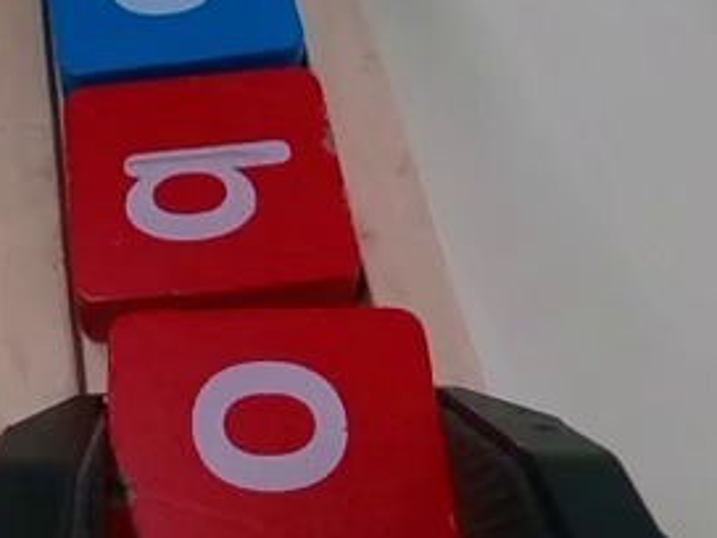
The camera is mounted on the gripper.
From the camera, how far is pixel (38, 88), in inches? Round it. 5 in
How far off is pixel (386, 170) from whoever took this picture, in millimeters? 132 mm
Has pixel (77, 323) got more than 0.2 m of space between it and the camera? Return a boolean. false
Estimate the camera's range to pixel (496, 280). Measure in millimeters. 132 mm
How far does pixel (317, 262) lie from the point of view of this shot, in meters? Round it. 0.11 m
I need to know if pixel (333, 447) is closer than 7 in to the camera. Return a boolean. true
